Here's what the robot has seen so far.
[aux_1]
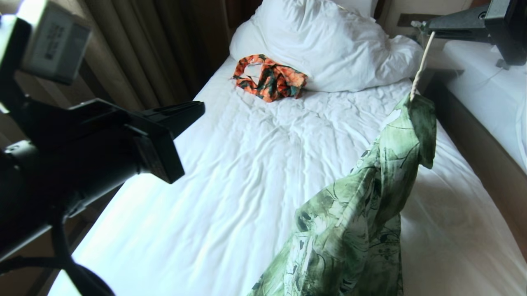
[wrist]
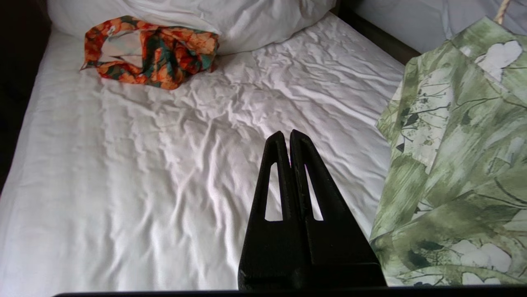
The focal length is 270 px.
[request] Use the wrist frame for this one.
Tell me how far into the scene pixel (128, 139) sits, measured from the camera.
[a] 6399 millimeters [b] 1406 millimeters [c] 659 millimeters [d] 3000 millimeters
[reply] c
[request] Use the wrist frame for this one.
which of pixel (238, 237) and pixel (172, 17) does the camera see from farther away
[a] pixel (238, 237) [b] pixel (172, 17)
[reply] b
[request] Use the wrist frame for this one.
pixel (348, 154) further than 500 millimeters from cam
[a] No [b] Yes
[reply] b
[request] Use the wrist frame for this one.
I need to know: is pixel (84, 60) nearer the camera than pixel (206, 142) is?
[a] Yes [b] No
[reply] b
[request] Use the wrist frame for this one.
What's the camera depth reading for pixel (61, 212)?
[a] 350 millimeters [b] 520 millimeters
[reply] b
